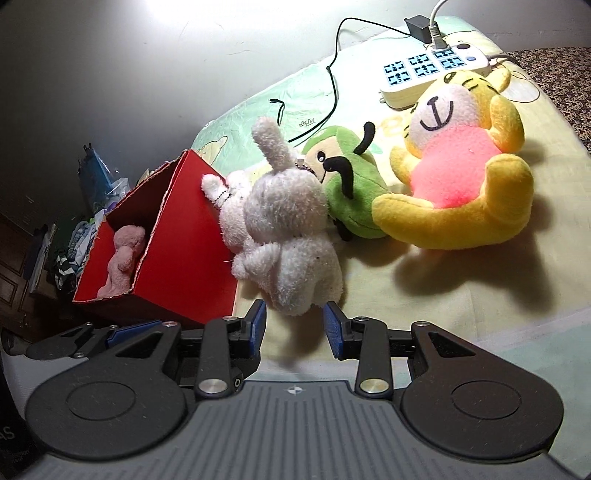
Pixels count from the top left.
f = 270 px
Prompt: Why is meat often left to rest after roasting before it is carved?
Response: Resting lets the juices settle back through the meat, so less runs out when it is cut.

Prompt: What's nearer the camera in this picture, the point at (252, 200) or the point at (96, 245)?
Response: The point at (252, 200)

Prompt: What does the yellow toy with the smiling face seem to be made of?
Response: It seems to be made of soft, plush fabric with stuffing inside.

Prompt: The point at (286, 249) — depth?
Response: 21.9cm

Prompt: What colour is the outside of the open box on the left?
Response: Red

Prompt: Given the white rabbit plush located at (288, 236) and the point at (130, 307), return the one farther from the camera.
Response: The point at (130, 307)

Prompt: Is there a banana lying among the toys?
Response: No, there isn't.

